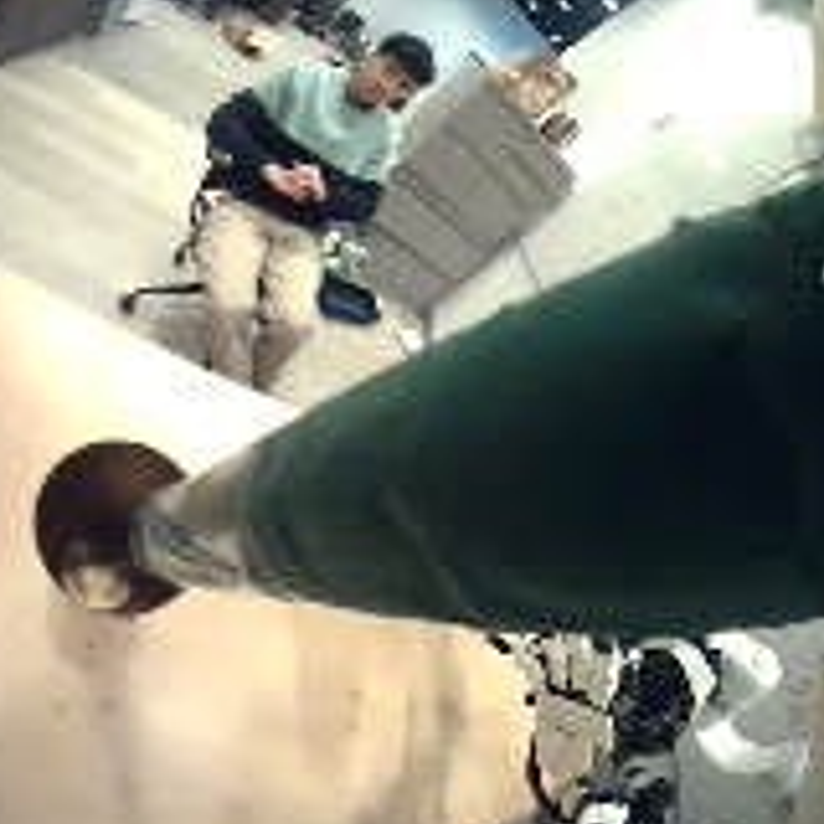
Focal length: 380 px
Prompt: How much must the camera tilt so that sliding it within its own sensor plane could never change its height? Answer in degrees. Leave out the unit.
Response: 56

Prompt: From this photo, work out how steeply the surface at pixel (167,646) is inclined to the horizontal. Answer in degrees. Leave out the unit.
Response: 0

